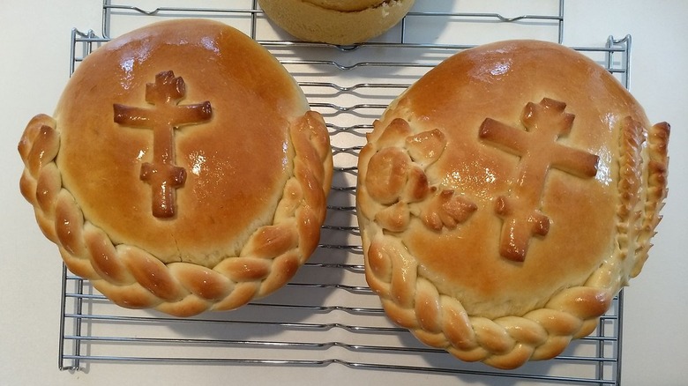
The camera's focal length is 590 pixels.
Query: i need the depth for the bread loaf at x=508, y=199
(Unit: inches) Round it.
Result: Approximately 16 inches
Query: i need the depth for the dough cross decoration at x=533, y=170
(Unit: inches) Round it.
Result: Approximately 16 inches
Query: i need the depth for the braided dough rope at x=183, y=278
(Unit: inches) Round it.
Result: Approximately 16 inches
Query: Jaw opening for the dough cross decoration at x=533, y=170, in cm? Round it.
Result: Approximately 8 centimeters
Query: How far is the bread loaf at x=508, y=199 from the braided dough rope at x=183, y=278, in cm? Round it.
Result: Approximately 23 centimeters
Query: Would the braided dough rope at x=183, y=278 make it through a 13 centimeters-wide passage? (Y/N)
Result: N
